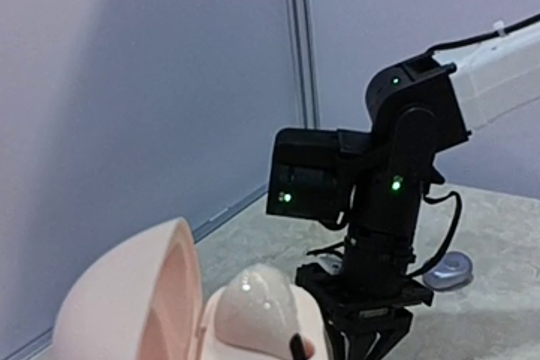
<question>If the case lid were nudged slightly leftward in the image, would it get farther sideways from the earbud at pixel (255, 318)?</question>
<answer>yes</answer>
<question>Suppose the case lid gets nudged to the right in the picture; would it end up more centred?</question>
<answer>yes</answer>
